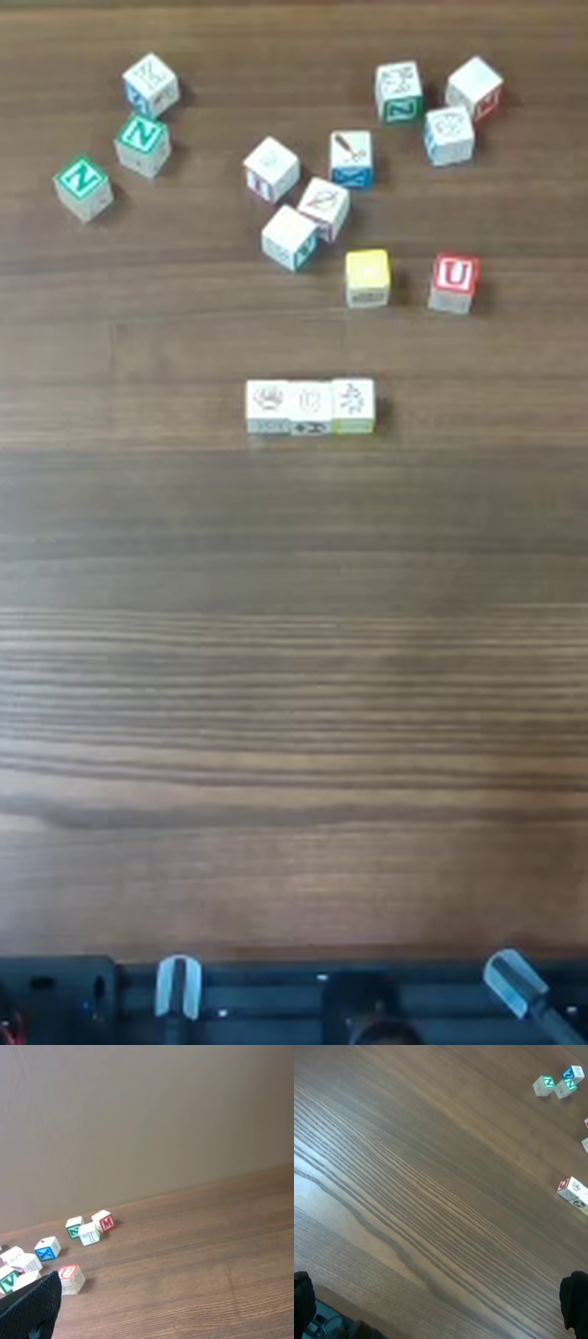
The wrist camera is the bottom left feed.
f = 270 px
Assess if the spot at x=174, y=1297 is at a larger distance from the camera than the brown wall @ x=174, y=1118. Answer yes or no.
No

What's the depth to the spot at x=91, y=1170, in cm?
Roughly 62.7 cm

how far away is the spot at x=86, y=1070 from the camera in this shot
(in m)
Roughly 0.539 m

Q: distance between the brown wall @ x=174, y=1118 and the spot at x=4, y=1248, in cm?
Roughly 45.7 cm

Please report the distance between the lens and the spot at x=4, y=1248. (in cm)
Roughly 61.4 cm

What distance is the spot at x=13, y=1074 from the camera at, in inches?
Roughly 21.7 in

